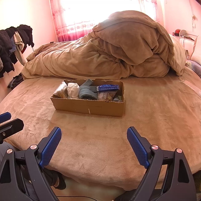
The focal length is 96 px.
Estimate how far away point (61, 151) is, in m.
0.24
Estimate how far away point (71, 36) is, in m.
2.34
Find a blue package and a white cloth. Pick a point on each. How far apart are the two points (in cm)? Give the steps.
Blue package: pixel (108, 87), depth ≈ 31.6 cm
White cloth: pixel (73, 90), depth ≈ 32.2 cm
Gap in the image plane ≈ 11.9 cm
Depth gap = 32.2 - 31.6 = 0.6 cm
Total distance = √(gap in the image plane² + depth gap²) = √(11.9² + 0.6²) = 11.9 cm
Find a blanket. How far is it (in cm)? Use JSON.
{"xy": [111, 54], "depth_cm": 47.5}
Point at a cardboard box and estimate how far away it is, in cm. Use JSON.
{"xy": [89, 108], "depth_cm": 30.7}
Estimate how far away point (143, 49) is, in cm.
33.5
